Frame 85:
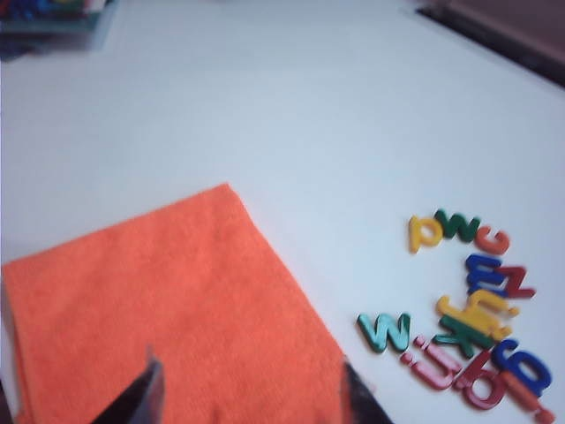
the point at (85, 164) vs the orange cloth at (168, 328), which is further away point at (85, 164)
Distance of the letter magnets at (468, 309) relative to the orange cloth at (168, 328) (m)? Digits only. 0.184
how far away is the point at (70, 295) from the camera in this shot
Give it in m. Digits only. 0.241
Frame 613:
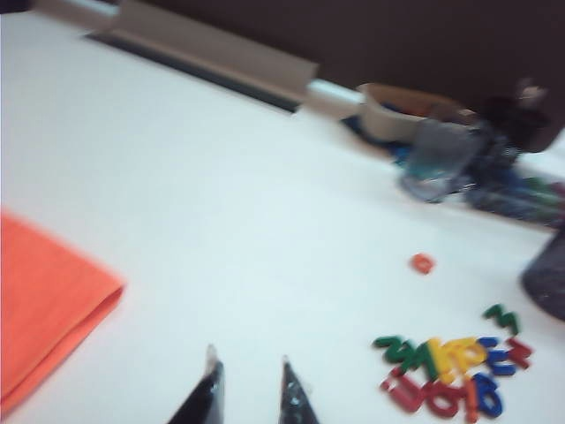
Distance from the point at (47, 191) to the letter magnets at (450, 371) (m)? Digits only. 0.372
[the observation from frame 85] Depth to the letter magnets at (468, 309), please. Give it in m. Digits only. 0.255
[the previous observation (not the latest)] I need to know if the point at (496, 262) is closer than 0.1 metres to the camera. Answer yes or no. No.
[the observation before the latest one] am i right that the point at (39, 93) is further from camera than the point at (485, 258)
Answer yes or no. Yes.
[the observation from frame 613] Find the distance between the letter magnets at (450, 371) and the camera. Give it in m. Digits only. 0.312
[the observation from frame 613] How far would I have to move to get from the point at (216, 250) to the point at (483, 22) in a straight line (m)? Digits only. 0.524
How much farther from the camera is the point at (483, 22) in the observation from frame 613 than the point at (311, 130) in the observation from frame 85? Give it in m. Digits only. 0.217
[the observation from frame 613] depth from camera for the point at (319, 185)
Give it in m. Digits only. 0.485
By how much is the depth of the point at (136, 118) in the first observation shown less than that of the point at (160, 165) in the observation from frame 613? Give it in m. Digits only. 0.062
